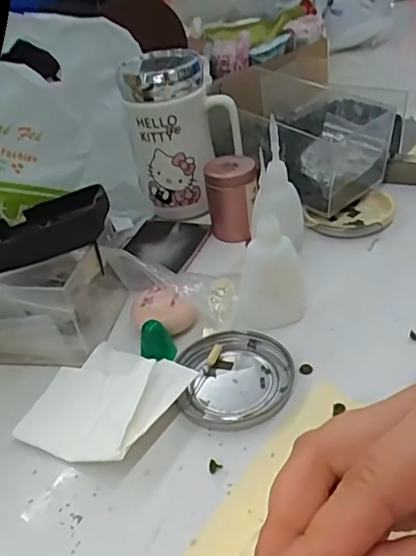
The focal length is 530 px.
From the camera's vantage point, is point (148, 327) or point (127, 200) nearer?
point (148, 327)

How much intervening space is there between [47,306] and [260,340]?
0.470ft

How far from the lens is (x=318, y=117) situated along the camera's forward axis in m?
0.54

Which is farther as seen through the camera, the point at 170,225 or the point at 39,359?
the point at 170,225

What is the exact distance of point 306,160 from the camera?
487 millimetres

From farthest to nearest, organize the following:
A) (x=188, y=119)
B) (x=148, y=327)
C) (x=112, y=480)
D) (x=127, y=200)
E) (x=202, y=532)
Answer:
(x=127, y=200)
(x=188, y=119)
(x=148, y=327)
(x=112, y=480)
(x=202, y=532)

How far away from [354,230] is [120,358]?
0.23 meters

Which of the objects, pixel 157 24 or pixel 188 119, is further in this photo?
pixel 157 24

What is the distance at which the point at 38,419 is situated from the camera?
333 millimetres

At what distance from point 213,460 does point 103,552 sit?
73mm

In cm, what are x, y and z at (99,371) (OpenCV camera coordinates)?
(-7.3, 6.3, 35.6)

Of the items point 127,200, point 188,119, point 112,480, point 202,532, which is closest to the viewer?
point 202,532

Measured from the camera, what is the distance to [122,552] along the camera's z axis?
0.26 m

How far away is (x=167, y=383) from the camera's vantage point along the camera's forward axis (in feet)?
1.07

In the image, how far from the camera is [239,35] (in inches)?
24.75

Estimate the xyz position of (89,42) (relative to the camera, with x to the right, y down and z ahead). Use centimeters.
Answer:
(-10.9, -21.7, 50.7)

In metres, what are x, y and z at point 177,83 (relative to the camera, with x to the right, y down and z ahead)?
(-0.026, -0.167, 0.467)

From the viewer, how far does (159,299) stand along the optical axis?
38.7cm

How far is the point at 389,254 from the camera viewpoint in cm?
43.3

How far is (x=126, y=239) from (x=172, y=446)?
0.816ft

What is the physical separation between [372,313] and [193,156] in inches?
8.66

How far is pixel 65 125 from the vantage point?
0.55 metres

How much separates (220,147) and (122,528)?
0.36 m
